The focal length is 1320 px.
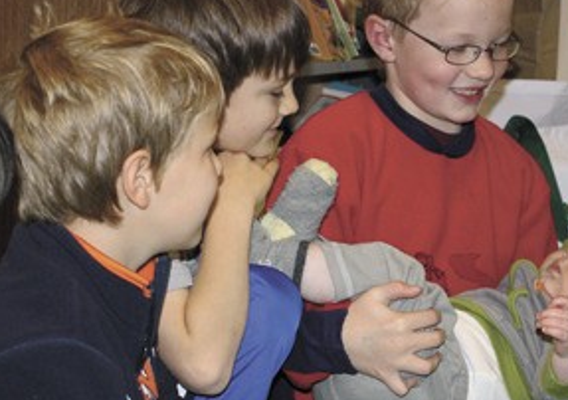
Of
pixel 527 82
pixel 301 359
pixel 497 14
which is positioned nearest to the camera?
pixel 301 359

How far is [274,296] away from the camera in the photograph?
5.75 feet

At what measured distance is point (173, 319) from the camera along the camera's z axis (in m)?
1.59

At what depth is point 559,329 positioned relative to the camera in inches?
72.3

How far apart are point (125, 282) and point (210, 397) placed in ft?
0.97

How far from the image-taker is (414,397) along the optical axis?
6.05 ft

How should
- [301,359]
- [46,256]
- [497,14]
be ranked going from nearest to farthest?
1. [46,256]
2. [301,359]
3. [497,14]

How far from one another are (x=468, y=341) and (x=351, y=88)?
1.40 metres

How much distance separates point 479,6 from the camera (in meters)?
2.19

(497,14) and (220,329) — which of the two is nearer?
(220,329)

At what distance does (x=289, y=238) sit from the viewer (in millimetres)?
1901

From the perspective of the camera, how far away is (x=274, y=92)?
190cm

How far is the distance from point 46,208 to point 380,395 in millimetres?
596

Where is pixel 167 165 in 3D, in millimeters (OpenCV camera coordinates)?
(-133, -40, 1511)

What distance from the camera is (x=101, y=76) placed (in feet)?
4.91

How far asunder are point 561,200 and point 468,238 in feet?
1.66

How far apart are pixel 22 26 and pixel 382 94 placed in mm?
919

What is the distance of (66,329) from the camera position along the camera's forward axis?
4.50 ft

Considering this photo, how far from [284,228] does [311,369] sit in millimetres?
205

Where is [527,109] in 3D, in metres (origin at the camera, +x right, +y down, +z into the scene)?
(0.56, -0.21, 3.01)

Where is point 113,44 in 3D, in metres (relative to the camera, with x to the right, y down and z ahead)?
(-0.20, -0.18, 1.53)

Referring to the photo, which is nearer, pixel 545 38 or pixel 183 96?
pixel 183 96

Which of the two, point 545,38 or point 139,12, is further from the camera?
point 545,38
